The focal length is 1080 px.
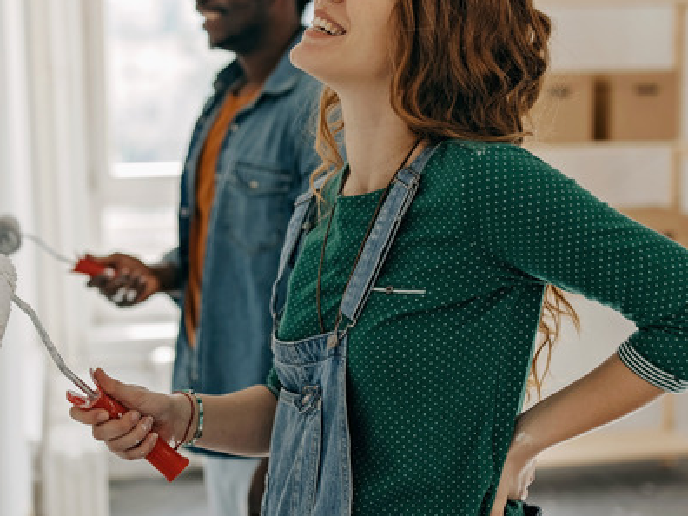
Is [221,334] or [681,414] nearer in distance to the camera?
[221,334]

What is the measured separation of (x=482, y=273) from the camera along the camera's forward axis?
1019 mm

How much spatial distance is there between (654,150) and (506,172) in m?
3.07

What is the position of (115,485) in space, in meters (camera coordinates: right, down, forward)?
(-0.77, 0.77, 3.61)

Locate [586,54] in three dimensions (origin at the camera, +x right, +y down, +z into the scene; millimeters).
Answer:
(828, -701, 3808)

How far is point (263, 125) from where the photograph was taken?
5.70ft

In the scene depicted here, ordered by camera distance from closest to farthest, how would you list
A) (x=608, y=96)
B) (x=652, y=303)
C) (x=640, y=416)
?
(x=652, y=303), (x=608, y=96), (x=640, y=416)

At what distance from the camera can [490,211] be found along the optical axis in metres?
0.99

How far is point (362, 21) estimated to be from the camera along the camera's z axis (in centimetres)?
108

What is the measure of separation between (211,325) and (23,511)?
70 cm

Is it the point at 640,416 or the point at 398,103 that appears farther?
the point at 640,416

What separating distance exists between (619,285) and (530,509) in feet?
0.92

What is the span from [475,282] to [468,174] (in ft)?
0.33

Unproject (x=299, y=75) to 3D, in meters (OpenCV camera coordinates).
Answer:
(-0.07, -0.29, 1.72)

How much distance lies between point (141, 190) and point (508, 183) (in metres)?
2.88

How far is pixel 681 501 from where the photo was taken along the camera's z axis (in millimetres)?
3550

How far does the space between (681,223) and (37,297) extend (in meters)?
2.06

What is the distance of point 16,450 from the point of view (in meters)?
2.02

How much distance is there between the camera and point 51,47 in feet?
11.2

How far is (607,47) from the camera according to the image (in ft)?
12.6

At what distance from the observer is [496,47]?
1.06 metres

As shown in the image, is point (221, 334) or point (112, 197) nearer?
point (221, 334)

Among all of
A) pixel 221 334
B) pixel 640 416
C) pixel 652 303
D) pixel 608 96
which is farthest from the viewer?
pixel 640 416
